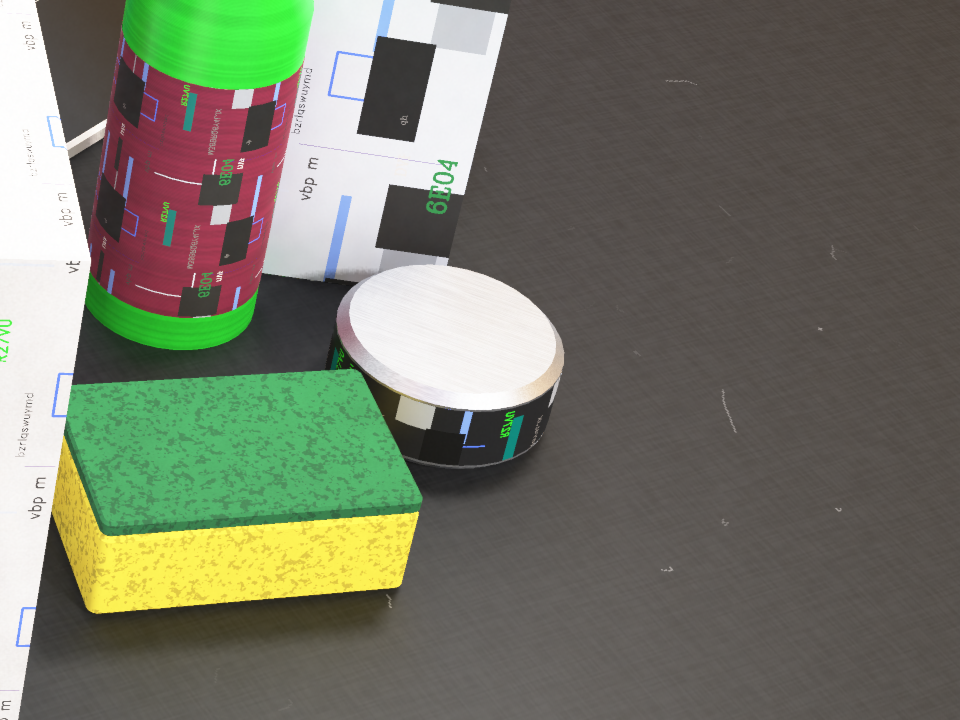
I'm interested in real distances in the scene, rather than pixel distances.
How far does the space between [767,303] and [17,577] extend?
55.4 centimetres

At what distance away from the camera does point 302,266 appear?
1.194m

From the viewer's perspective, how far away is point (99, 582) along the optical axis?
3.328ft

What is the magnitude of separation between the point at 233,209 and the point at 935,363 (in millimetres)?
304

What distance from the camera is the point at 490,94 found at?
133.4cm

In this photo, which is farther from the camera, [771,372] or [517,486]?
[771,372]

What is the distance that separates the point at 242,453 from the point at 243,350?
0.391ft

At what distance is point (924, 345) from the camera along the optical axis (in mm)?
1250

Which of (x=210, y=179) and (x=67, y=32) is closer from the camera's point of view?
(x=210, y=179)

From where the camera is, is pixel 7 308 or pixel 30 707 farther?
pixel 30 707

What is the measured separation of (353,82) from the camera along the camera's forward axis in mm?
1145

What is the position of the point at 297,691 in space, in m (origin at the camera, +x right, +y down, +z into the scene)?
(-0.060, 0.108, 1.015)

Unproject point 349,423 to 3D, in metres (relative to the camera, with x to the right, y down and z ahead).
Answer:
(-0.045, 0.022, 1.066)

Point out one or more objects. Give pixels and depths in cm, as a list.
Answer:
- sponge (231, 490): 102.5 cm

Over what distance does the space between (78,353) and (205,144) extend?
0.098 meters

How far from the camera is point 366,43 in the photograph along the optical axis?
1135mm

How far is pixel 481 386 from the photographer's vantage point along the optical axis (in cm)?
110.8

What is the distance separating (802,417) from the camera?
1.194m
